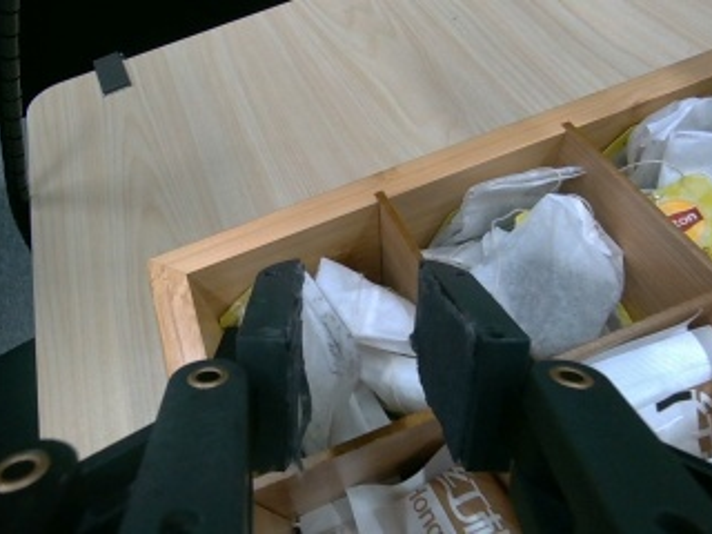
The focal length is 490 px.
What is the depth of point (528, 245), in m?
0.138
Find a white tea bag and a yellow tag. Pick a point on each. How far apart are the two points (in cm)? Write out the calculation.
White tea bag: at (693, 114), depth ≈ 16.0 cm
Yellow tag: at (690, 201), depth ≈ 15.3 cm
Difference in the image plane ≈ 3.0 cm
Depth difference = 16.0 - 15.3 = 0.7 cm
Distance = √(difference in the image plane² + depth difference²) = √(3.0² + 0.7²) = 3.1 cm
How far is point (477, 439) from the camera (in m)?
0.076
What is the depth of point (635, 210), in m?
0.148
